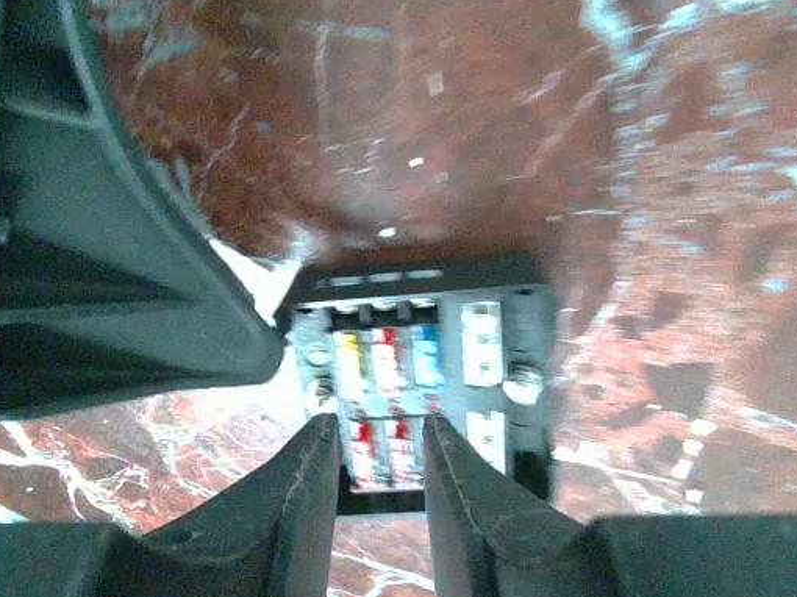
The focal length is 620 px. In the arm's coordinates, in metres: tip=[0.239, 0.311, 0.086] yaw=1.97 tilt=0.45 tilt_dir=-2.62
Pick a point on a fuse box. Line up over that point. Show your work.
Fuse box: pixel (400, 344)
Going straight down, the gripper lands at: (377, 342)
Offset right in the image ≈ 0.007 m
Offset up in the image ≈ -0.001 m
Image right, in the arm's axes = (cos(yaw), sin(yaw)) = (cos(1.97), sin(1.97)) = (-0.389, 0.921)
Image up, in the arm's axes = (-sin(yaw), cos(yaw)) = (-0.921, -0.389)
Move = offset right × image right + offset up × image up = 0.007 × (-0.389, 0.921) + (-0.001) × (-0.921, -0.389) = (-0.002, 0.007) m
Target = tip + move = (0.239, 0.311) + (-0.002, 0.007) = (0.237, 0.318) m
Distance to move = √((-0.002)² + 0.007²) = 0.007 m
Lined up before moving (within 0.02 m)? 0.007 < 0.02, so yes
